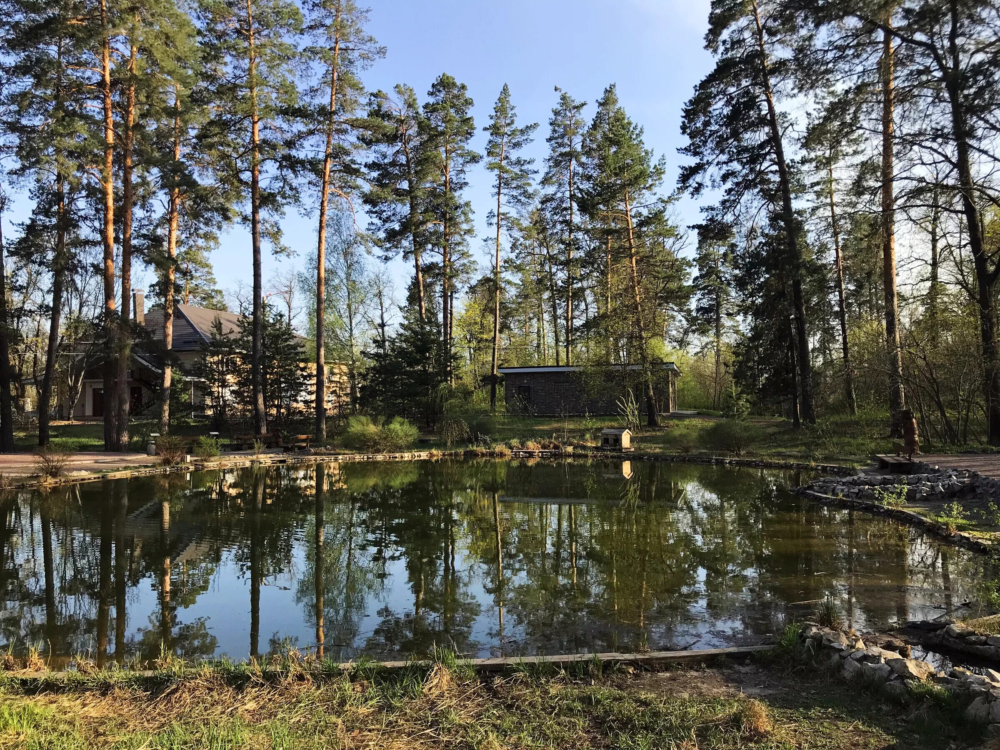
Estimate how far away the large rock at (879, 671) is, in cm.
354.5
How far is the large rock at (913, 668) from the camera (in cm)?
352.0
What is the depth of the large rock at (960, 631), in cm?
427.0
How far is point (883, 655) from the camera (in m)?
3.705
